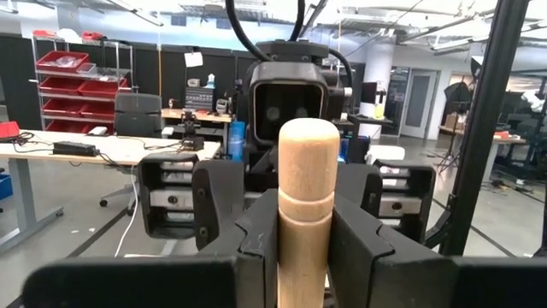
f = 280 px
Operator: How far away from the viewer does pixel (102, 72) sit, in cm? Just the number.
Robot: 444
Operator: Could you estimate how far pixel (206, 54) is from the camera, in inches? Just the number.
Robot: 185
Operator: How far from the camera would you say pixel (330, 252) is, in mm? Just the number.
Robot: 88
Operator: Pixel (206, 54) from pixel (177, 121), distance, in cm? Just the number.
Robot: 128
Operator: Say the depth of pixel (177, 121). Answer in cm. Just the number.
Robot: 435
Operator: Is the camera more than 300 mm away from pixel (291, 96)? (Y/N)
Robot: N
